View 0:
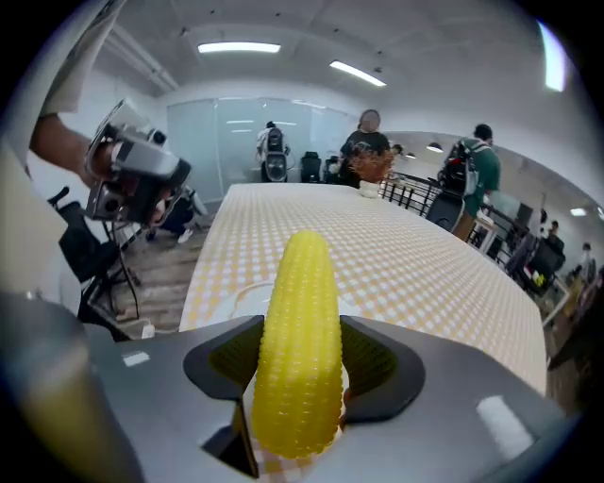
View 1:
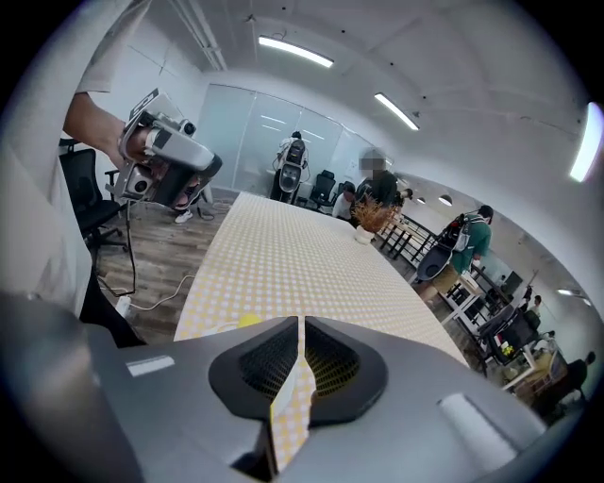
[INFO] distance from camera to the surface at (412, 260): 3.09m
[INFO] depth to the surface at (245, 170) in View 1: 2.77m
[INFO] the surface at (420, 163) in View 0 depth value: 4.39m
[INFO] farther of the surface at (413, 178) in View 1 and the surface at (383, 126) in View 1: The surface at (413, 178) in View 1
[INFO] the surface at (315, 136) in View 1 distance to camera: 2.74m
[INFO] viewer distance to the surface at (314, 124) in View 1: 2.58m
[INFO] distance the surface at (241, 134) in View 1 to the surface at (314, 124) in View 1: 1.58m
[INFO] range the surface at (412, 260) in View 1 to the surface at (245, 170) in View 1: 4.53m
